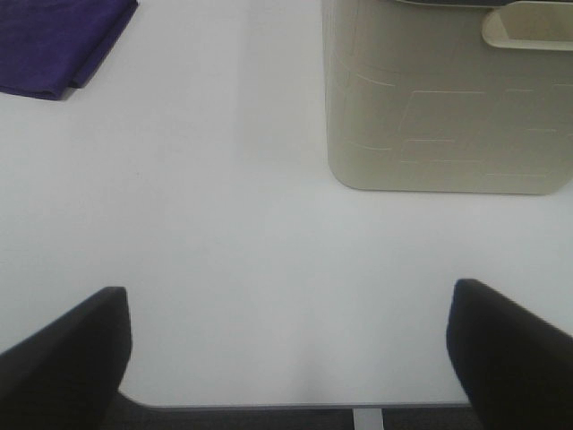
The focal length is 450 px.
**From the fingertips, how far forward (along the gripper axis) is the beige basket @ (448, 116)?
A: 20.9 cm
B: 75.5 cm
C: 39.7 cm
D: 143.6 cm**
A: 20.9 cm

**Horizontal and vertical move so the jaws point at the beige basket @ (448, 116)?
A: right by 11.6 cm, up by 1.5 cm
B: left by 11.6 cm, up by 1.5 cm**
A: right by 11.6 cm, up by 1.5 cm

